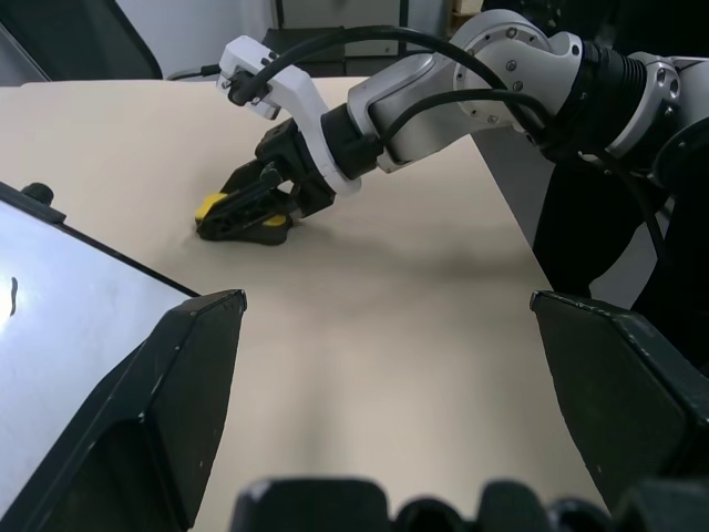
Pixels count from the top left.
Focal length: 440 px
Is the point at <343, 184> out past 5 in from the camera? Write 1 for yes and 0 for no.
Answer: 1
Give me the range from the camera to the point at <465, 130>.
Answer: Around 10.6 in.
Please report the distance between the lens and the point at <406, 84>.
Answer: Around 10.1 in.
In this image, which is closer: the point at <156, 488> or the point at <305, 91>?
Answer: The point at <156, 488>.
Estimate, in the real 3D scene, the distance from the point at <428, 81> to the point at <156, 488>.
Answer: Around 9.5 in.
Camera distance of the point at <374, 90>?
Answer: Around 10.3 in.
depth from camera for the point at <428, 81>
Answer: Around 9.8 in.
